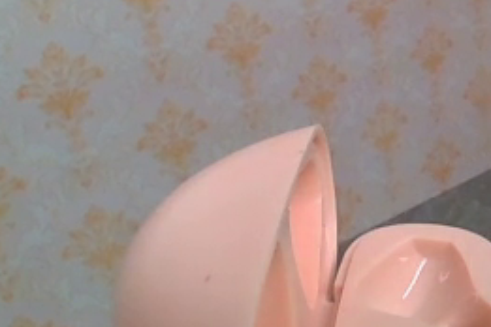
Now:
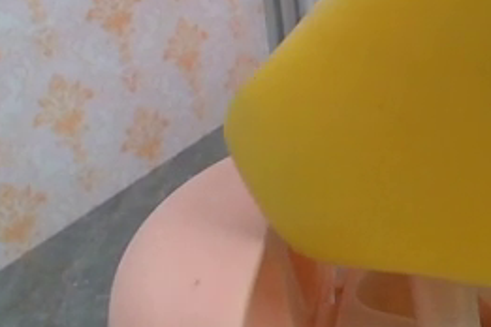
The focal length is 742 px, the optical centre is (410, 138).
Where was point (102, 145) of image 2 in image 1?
[407, 164]
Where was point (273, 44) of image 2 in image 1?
out of view
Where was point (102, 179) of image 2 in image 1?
[404, 192]
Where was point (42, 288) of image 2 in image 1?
hidden
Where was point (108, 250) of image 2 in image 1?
hidden
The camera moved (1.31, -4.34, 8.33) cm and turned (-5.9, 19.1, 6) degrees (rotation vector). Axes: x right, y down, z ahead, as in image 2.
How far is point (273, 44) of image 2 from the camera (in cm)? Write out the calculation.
Same point in image 1: out of view, so can't triangulate
Depth ≈ 81.5 cm
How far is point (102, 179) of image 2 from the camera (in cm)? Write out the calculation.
Same point in image 1: (404, 192)
Lens distortion: small
Without the rotation = (404, 192) rotated by (5.9, -19.1, -6) degrees = (149, 130)
Parallax in y = 130 - 179 = -49 px
Pixels from centre = 130 - 138 = -8 px
Depth = (focal length × move down - pixels from centre × move ahead) / parallax = (742 × (-4.34) - (-8) × 8.33) / (-49) = (-3220.28 - (-66.64)) / (-49) = -3153.64 / (-49) = 64.4 cm
